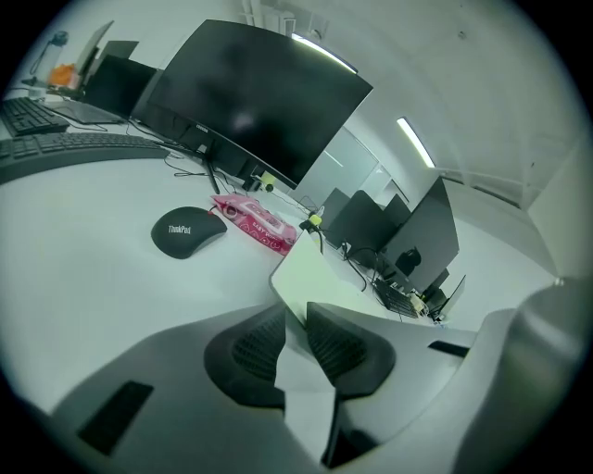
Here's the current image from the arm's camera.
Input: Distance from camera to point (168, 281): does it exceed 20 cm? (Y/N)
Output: N.
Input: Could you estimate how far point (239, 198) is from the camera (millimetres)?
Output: 279 mm.
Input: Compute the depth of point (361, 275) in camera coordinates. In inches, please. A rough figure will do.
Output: 20 in.
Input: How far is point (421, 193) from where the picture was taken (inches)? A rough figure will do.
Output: 131 in.
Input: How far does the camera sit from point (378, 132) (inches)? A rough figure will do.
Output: About 104 in.
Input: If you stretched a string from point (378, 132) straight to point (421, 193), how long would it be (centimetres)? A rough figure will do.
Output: Just about 228 cm.
